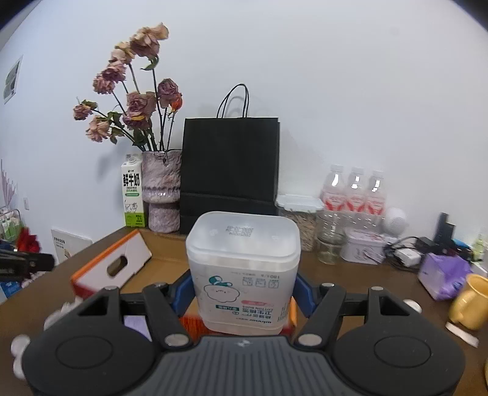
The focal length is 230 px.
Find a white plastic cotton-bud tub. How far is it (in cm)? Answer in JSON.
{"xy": [244, 268], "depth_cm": 10.1}
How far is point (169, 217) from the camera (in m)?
0.650
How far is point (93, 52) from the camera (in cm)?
62.2
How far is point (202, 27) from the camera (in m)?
0.531
